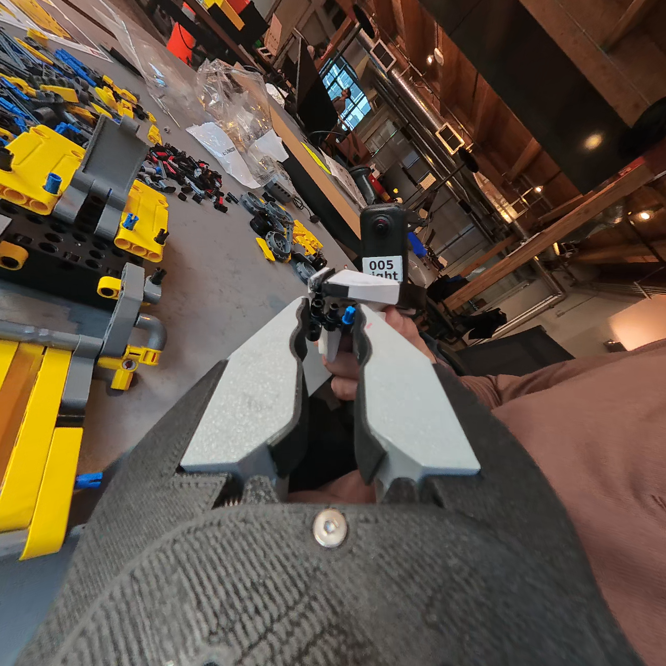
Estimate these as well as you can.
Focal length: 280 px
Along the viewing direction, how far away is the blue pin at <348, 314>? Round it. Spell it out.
Fourteen centimetres
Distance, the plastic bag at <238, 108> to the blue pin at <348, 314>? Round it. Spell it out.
Fifty-one centimetres
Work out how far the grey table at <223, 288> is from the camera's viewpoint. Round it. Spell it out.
Twenty-five centimetres
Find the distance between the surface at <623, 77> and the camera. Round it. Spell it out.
Two hundred seventy-two centimetres
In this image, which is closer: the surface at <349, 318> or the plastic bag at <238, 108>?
The surface at <349, 318>
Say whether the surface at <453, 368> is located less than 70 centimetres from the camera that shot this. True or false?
False
